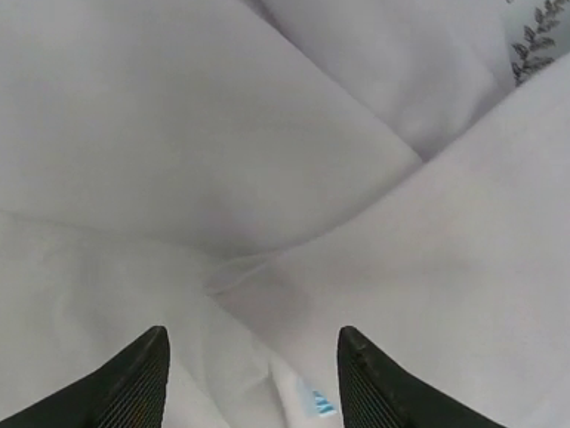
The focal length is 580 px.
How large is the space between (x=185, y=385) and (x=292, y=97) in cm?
12.0

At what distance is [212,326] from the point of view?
20.9 centimetres

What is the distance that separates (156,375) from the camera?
12.4 centimetres

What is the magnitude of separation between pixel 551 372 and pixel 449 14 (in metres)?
0.12

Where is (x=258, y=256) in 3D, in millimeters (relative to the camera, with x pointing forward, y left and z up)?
(185, 9, -14)

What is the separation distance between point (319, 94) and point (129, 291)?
0.10 metres

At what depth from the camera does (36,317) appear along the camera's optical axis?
207mm

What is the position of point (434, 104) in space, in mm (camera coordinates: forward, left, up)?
(174, -43, 31)

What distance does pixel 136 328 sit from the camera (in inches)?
8.23

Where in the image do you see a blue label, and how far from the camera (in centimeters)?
(317, 405), 21.8 centimeters

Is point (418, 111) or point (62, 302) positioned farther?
point (62, 302)

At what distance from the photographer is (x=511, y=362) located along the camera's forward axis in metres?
0.20

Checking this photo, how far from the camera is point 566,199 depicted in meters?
0.18

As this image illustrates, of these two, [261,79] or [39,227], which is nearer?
[261,79]

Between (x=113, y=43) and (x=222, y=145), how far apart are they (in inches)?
1.61

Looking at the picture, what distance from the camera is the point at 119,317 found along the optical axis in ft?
0.68

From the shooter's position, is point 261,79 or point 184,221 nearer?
point 261,79

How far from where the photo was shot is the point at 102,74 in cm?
16.4
